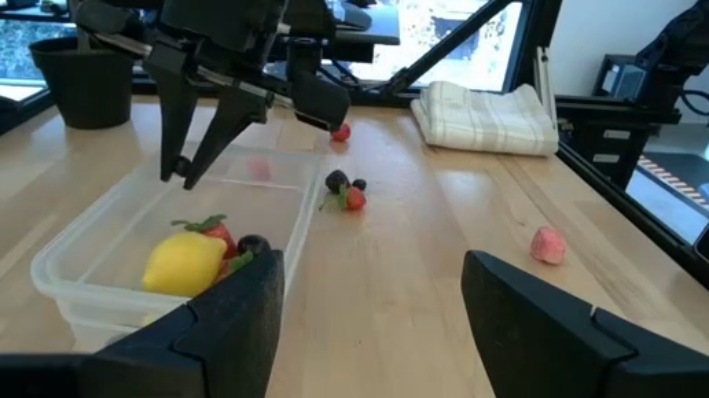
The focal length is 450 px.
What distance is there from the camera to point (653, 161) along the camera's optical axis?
251.7 cm

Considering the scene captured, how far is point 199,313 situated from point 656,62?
2.667 ft

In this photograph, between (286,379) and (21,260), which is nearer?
(286,379)

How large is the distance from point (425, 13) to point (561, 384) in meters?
3.272

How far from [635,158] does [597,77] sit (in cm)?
223.5

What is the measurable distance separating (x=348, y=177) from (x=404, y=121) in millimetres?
222

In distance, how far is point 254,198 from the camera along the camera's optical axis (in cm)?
43.0

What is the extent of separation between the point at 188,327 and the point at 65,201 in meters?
0.405

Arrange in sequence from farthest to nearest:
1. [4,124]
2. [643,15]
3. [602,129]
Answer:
[643,15] → [602,129] → [4,124]

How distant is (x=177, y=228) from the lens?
0.379 meters

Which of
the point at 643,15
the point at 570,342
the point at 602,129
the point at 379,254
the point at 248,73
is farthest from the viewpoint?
the point at 643,15

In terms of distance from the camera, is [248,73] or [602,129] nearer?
[248,73]

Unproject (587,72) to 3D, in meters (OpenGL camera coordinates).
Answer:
(1.362, 0.745, -2.651)

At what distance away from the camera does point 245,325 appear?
0.076 m

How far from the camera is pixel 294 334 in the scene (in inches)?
11.24

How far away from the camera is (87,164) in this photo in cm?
46.1

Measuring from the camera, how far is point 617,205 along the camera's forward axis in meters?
0.484

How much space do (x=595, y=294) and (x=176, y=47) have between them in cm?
35.5

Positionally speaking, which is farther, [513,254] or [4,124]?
[4,124]

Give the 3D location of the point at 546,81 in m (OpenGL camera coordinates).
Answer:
(0.271, 0.167, -0.640)

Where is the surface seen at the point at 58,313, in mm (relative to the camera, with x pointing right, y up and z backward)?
(-191, -74, -276)

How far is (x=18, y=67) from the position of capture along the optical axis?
2.643m

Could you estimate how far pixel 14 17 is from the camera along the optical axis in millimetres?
1376
